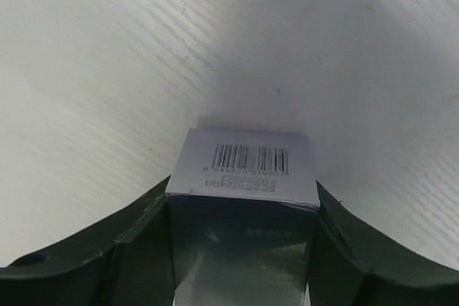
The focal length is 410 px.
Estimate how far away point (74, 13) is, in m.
0.133
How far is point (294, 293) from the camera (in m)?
0.126
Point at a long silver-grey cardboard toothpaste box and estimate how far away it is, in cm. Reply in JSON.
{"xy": [242, 187], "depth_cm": 11.5}
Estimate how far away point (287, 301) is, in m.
0.128
